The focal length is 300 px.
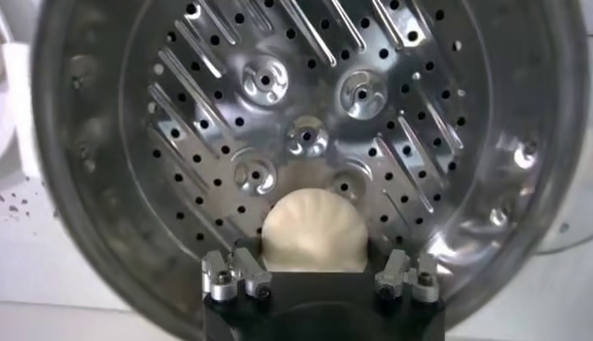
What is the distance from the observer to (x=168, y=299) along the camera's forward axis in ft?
0.67

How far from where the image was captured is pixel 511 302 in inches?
18.37

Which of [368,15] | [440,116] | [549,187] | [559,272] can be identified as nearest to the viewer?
[549,187]

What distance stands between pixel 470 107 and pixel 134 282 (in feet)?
0.87

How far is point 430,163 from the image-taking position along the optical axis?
0.24 metres

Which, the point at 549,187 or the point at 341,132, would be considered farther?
the point at 341,132

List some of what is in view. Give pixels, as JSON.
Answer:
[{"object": "bun", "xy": [313, 232]}]

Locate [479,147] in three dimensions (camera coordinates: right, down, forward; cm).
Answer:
(14.0, -1.9, 23.5)

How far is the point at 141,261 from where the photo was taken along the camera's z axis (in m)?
0.21

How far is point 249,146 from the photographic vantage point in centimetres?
23.6

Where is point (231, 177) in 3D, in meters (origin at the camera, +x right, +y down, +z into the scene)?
(-0.055, 0.004, 0.244)

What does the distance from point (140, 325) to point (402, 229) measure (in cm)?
39.9

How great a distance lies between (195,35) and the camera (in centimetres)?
21.2

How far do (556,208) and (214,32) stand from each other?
0.799 feet

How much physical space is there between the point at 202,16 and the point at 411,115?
167 mm

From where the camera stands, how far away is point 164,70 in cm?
22.0

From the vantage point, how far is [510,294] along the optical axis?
1.514 feet
